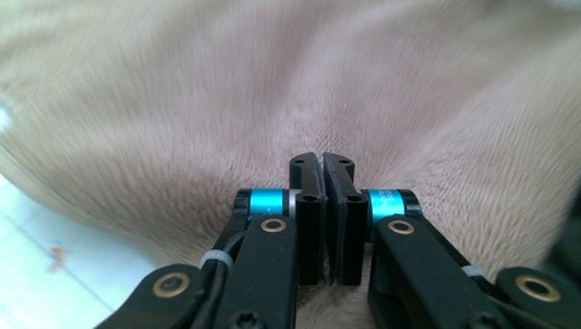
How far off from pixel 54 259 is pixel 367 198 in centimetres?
12.4

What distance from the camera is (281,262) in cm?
6.0

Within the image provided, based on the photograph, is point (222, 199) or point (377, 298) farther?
point (222, 199)

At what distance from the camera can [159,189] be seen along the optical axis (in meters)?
0.11

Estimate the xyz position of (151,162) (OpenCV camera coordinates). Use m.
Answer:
(-0.055, -0.001, 0.117)

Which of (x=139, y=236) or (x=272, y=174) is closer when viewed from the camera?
(x=139, y=236)

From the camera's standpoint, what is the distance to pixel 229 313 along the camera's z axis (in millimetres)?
49

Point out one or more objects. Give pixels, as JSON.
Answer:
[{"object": "towel", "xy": [274, 82]}]

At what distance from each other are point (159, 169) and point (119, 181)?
1.5 centimetres

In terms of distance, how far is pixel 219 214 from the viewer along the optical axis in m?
0.10

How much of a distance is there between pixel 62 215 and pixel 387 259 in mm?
116

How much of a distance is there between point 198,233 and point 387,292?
0.210 feet

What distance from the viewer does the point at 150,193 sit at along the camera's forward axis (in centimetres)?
10.9

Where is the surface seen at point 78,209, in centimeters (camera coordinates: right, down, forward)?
(-7.6, 1.6, 10.6)

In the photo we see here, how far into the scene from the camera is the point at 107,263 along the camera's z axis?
117mm

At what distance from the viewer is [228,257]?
0.07m

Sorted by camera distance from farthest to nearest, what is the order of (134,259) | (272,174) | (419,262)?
(272,174)
(134,259)
(419,262)

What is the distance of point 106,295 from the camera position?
0.364ft
